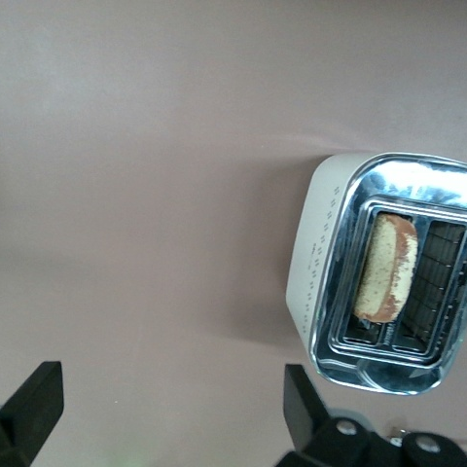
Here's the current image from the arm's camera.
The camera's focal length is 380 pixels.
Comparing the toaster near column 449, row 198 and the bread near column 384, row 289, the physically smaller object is the bread.
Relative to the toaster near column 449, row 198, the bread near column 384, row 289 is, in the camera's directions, 5.6cm to the left, 8.8cm down and 1.2cm forward.
